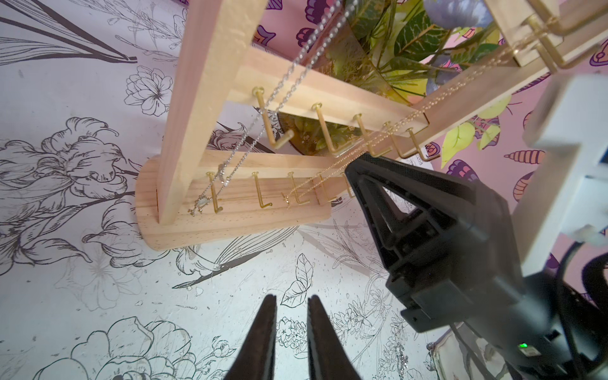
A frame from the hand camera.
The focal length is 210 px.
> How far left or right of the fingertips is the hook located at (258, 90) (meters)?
0.017 meters left
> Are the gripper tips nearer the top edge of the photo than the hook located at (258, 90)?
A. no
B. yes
A
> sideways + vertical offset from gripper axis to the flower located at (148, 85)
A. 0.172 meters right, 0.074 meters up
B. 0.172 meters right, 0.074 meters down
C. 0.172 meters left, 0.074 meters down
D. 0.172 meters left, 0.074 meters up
D
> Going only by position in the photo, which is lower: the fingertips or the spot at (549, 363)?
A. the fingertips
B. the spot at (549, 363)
B
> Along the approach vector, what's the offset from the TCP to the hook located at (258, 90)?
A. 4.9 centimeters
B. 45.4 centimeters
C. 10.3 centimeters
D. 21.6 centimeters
A
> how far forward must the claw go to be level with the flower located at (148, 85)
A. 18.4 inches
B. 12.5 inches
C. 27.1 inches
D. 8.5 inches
D
